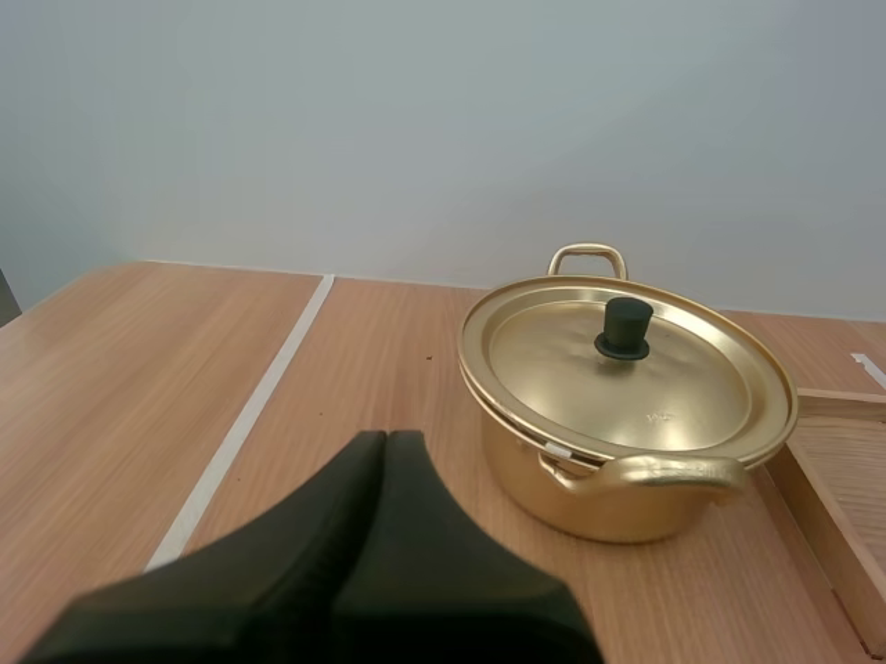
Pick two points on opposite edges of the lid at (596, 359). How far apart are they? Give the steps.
Actual size: about 16.7 cm
Edges: (490, 294), (761, 460)
Size in pixels = sqrt((761 - 490)^2 + (460 - 294)^2) = 318 px
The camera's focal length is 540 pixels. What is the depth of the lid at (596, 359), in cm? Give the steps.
Distance = focal length * actual size / size in pixels = 540 * 16.7 / 318 = 28.4 cm
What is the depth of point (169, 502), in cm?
27.4
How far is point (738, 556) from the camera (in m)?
0.27
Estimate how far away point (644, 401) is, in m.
0.25
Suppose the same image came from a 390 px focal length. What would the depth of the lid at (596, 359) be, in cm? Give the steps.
Distance = focal length * actual size / size in pixels = 390 * 16.7 / 318 = 20.5 cm
